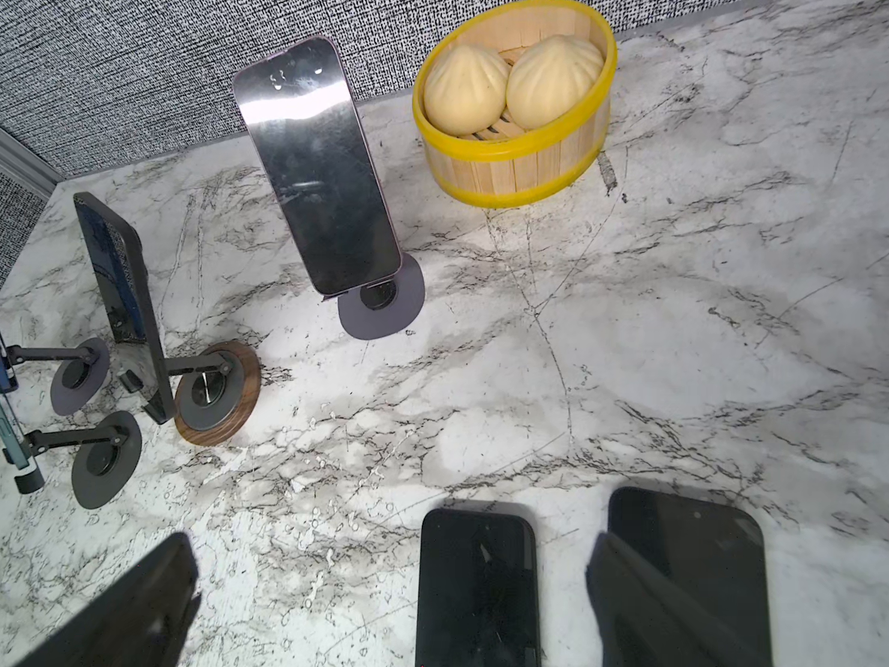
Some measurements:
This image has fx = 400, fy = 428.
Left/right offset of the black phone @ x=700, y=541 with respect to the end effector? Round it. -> Just about 17 cm to the right.
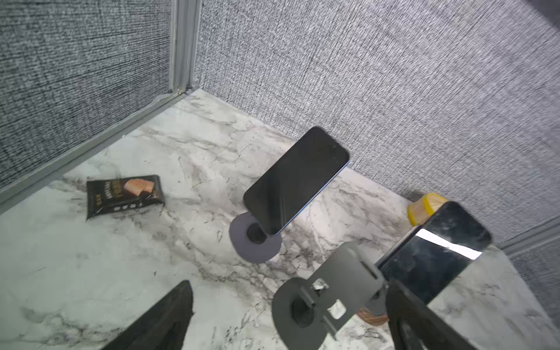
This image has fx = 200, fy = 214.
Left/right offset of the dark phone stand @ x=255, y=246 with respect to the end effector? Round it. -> Just about 5 cm to the left.
